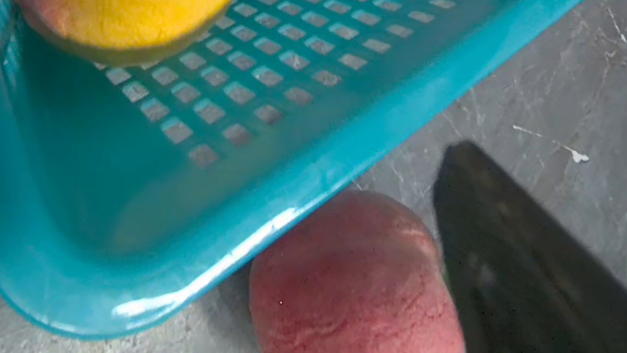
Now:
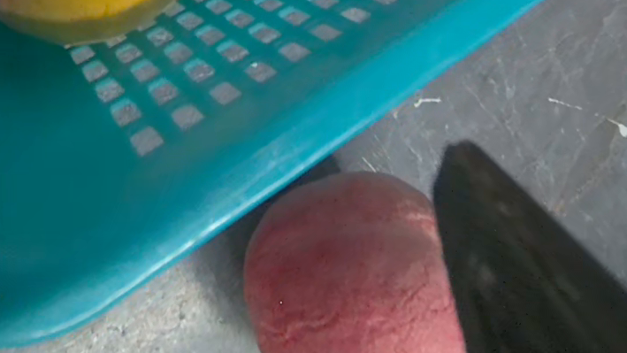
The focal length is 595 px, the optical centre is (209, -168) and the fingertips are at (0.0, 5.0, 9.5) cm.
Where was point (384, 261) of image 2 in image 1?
[385, 272]
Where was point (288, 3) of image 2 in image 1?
[311, 32]
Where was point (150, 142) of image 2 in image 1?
[208, 157]
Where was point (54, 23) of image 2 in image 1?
[109, 46]
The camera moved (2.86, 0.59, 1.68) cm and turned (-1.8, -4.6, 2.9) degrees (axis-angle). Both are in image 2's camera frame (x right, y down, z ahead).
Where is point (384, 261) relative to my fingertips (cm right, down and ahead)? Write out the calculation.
Match in image 1: (385, 272)
Lens distortion: small
With the camera's turn undone = (385, 272) rotated by (1.8, 4.6, -2.9) degrees = (456, 245)
Parallax in x = 456 - 384 = 72 px
Pixels from centre = 456 - 209 = 247 px
Depth = (focal length × move right - pixels from centre × move ahead) / parallax = (595 × 2.86 - 247 × 1.68) / 72 = (1701.7 - 414.96) / 72 = 1286.74 / 72 = 17.9 cm
Right of the camera ≈ 5.3 cm
Down from the camera ≈ 12.1 cm
Offset = (right, down, depth) - fingertips = (5.3, 12.1, 17.9) - (0.0, 5.0, 9.5) = (5.3, 7.1, 8.4) cm
If I closed now, would that point be between the fingertips? no
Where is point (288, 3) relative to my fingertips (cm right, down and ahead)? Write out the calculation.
Match in image 1: (311, 32)
Lens distortion: small
With the camera's turn undone = (311, 32) rotated by (1.8, 4.6, -2.9) degrees = (369, 8)
Parallax in x = 369 - 288 = 81 px
Pixels from centre = 369 - 209 = 160 px
Depth = (focal length × move right - pixels from centre × move ahead) / parallax = (595 × 2.86 - 160 × 1.68) / 81 = (1701.7 - 268.8) / 81 = 1432.9 / 81 = 17.7 cm
Right of the camera ≈ 2.4 cm
Down from the camera ≈ 4.7 cm
Offset = (right, down, depth) - fingertips = (2.4, 4.7, 17.7) - (0.0, 5.0, 9.5) = (2.4, -0.3, 8.2) cm
If I closed now, would that point be between the fingertips? no
